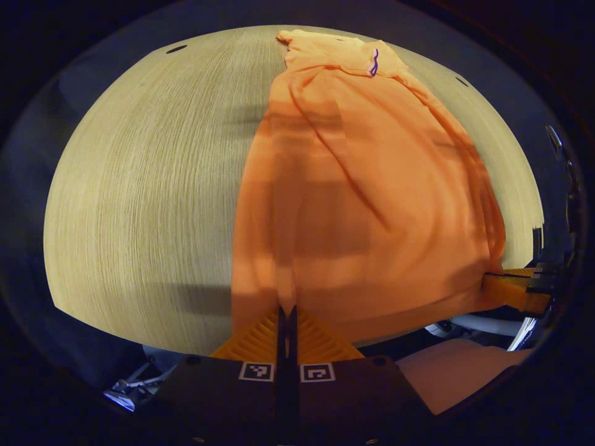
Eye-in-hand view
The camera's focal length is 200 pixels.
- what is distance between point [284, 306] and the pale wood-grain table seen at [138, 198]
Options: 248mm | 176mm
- 176mm
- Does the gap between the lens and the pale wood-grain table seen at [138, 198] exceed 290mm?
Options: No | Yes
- No
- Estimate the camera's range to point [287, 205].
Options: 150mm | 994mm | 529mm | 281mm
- 150mm
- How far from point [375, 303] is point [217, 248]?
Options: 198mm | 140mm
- 140mm
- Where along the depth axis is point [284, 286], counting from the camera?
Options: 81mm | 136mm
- 136mm
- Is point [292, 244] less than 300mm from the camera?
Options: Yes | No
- Yes
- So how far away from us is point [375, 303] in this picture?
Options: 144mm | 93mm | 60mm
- 144mm
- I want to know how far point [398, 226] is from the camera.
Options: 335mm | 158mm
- 158mm
